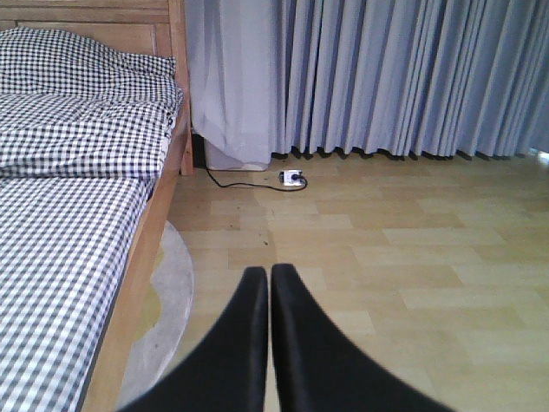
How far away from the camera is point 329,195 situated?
209.5 cm

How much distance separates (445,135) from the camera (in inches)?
95.92

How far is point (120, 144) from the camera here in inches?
45.38

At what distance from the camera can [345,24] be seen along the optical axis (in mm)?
2099

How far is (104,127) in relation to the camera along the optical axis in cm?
119.3

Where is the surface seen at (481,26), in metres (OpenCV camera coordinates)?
(1.041, -0.904, 2.168)

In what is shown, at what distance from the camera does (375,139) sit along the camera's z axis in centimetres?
242.9

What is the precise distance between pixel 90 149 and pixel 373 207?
51.81 inches

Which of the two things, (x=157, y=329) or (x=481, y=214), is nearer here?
(x=157, y=329)

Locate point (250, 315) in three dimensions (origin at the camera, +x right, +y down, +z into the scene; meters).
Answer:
(-0.005, 0.023, 0.090)

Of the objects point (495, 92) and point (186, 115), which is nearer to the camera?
point (186, 115)

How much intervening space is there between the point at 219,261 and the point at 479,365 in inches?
35.30

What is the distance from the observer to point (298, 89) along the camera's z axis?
88.82 inches

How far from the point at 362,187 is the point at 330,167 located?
0.857 ft

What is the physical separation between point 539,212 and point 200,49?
5.780ft

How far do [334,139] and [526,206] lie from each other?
0.997 m

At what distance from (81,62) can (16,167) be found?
0.773 meters

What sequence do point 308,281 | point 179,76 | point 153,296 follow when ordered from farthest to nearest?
1. point 179,76
2. point 308,281
3. point 153,296

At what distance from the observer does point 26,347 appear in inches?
25.62

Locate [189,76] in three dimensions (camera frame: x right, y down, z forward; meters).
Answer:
(-0.406, -0.618, 2.026)

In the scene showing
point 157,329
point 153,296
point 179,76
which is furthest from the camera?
point 179,76

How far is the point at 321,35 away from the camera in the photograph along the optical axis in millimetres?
2098

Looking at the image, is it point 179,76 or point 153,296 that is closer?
point 153,296
